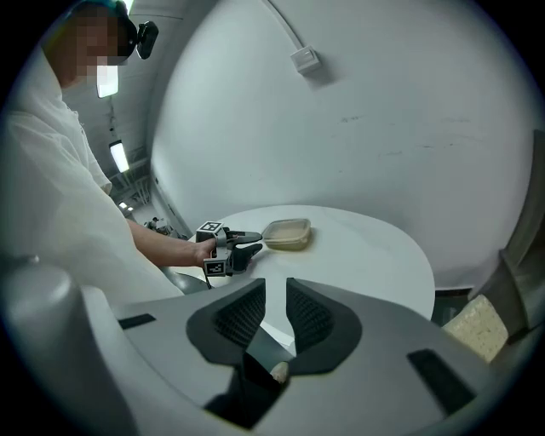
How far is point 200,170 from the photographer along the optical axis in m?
1.07

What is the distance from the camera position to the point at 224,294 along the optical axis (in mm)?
74

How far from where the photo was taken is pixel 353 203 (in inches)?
19.23

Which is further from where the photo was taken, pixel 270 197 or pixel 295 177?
pixel 270 197

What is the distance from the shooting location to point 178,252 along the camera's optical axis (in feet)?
0.96

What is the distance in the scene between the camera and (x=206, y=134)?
77.3 centimetres

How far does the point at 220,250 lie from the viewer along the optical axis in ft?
1.00

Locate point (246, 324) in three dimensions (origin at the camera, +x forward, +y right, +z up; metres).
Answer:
(0.075, -0.020, -0.077)

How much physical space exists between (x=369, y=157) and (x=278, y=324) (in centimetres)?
56.0

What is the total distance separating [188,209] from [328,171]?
7.091 ft

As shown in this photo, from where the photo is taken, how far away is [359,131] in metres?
0.34

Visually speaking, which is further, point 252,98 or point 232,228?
point 232,228

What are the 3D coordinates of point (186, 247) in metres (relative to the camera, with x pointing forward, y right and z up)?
(0.304, -0.239, -0.083)

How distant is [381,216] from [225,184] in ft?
3.27

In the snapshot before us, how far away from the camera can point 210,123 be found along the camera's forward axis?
27.56 inches

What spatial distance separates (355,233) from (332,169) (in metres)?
0.27

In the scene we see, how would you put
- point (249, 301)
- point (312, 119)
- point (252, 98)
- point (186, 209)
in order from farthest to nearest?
point (186, 209) > point (252, 98) > point (312, 119) > point (249, 301)

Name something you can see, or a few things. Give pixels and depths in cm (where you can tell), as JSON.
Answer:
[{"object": "container", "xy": [287, 233], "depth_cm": 40.0}, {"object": "cable", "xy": [287, 28]}]
